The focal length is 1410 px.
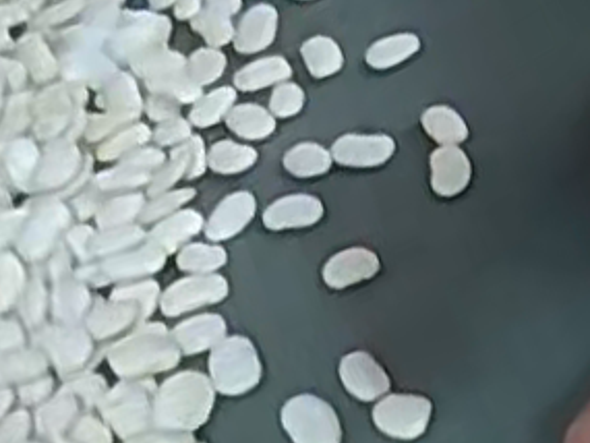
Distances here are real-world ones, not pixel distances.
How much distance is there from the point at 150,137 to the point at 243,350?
0.400ft

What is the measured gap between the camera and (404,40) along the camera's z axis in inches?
23.33

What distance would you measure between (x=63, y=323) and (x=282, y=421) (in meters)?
0.095

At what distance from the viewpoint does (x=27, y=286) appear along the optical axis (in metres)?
0.549

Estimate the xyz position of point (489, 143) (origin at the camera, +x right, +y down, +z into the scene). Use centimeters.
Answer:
(7.6, -3.0, 55.1)

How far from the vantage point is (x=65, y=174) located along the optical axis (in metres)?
0.579

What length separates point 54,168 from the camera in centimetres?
58.2

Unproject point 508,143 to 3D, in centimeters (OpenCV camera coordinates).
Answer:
(8.3, -3.0, 54.8)

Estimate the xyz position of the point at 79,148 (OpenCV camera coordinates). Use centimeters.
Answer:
(-8.5, -3.0, 58.9)

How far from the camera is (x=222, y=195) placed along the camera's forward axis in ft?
1.849

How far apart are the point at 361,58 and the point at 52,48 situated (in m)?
0.134

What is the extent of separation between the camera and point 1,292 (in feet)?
1.807

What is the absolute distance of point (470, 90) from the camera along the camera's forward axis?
1.867 feet

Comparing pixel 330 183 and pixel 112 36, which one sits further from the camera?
pixel 112 36

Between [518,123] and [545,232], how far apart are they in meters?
0.056

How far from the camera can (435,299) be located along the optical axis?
20.14 inches

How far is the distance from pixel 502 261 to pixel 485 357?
0.042 m

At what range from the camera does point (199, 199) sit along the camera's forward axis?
565mm

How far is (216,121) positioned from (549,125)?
140 mm
